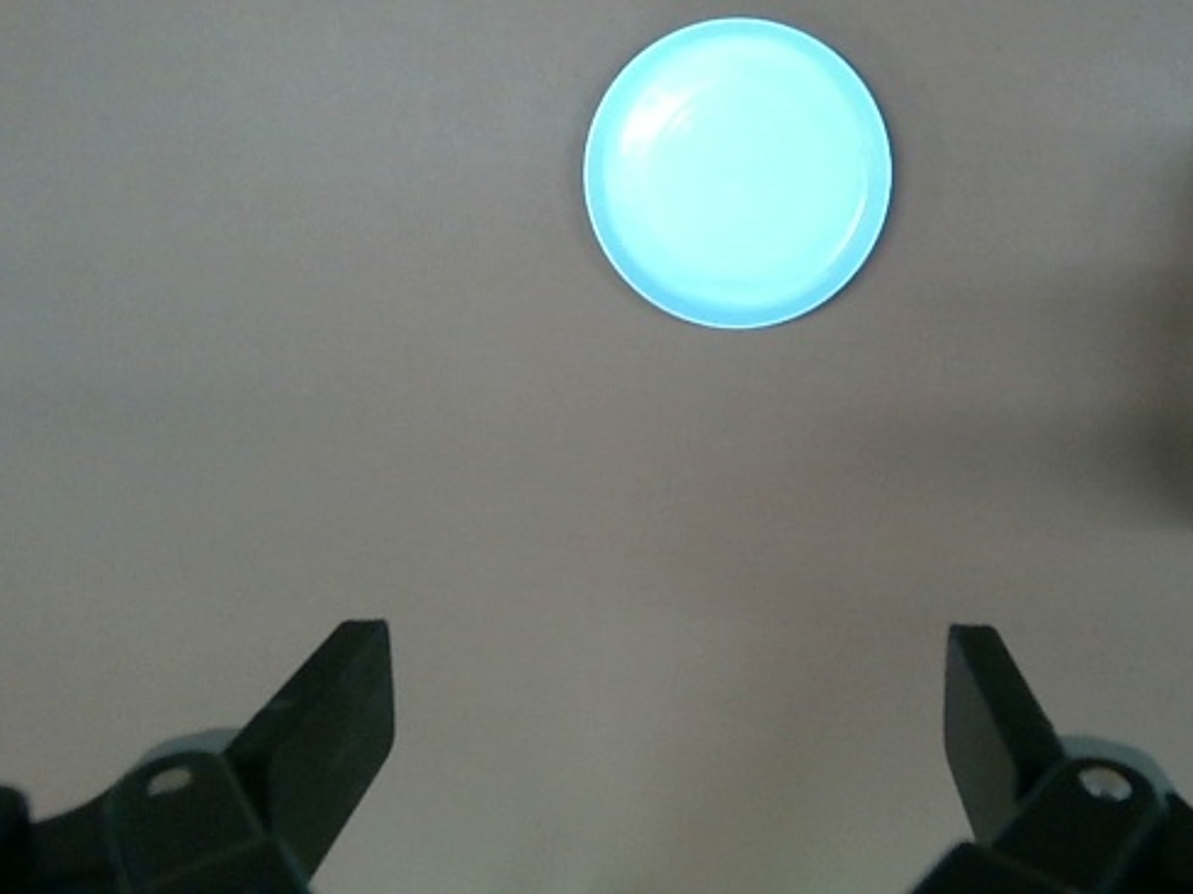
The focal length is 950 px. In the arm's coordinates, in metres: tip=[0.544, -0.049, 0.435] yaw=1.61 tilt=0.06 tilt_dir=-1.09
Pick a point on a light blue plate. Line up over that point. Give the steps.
Light blue plate: at (737, 159)
Going straight down, the gripper lands at: (749, 340)
Error right in the picture ≈ -0.005 m
Error up in the picture ≈ 0.114 m
Picture right, in the arm's axes = (cos(yaw), sin(yaw)) = (cos(1.61), sin(1.61)) = (-0.039, 0.999)
Picture up, in the arm's axes = (-sin(yaw), cos(yaw)) = (-0.999, -0.039)
Move = error right × picture right + error up × picture up = -0.005 × (-0.039, 0.999) + 0.114 × (-0.999, -0.039) = (-0.114, -0.009) m
New position = tip + move = (0.544, -0.049) + (-0.114, -0.009) = (0.430, -0.058) m
Distance to move = √((-0.114)² + (-0.009)²) = 0.114 m
Lined up to begin with (within 0.02 m)? 0.114 ≥ 0.02, so no
